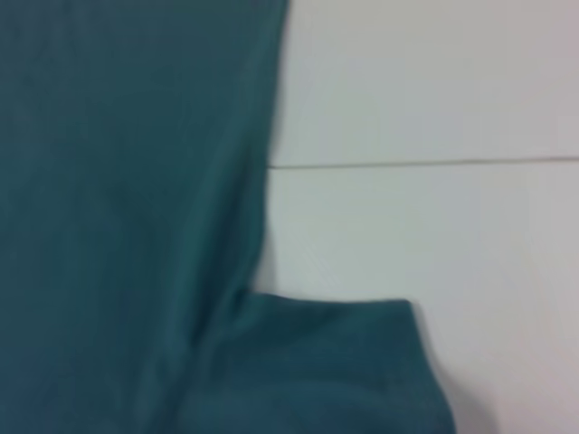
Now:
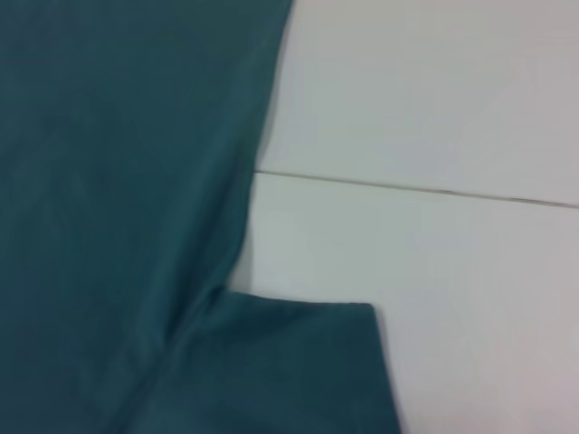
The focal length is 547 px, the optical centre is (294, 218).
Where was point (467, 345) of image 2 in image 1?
[518, 325]
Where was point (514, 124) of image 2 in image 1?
[543, 81]
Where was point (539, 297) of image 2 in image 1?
out of view
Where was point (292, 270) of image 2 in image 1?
[318, 265]
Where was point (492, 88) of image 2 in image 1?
[515, 47]
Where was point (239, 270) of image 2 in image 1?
[262, 272]
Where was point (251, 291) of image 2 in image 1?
[276, 291]
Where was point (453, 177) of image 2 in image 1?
[483, 146]
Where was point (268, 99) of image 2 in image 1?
[276, 93]
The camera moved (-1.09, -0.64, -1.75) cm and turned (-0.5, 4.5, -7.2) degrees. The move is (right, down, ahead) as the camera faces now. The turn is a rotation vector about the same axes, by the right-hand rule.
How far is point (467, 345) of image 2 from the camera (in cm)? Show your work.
Same point in image 1: (518, 325)
Lens distortion: small
With the camera's turn undone = (518, 325) rotated by (0.5, -4.5, 7.2) degrees = (455, 341)
Disparity in x = 455 - 467 = -12 px
Pixels from centre = 455 - 294 = 161 px
Depth = (focal length * move right - pixels from centre * move ahead) / disparity = (547 * (-1.09) - 161 * (-1.75)) / (-12) = (-596.23 - (-281.75)) / (-12) = -314.48 / (-12) = 26.2 cm
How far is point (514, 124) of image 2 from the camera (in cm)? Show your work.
Same point in image 1: (543, 81)
Lens distortion: small
With the camera's turn undone = (543, 81) rotated by (0.5, -4.5, 7.2) degrees = (508, 109)
Disparity in y = 109 - 124 = -15 px
Pixels from centre = 109 - 218 = -109 px
Depth = (focal length * move down - pixels from centre * move ahead) / disparity = (547 * (-0.64) - (-109) * (-1.75)) / (-15) = (-350.08 - 190.75) / (-15) = -540.83 / (-15) = 36.1 cm
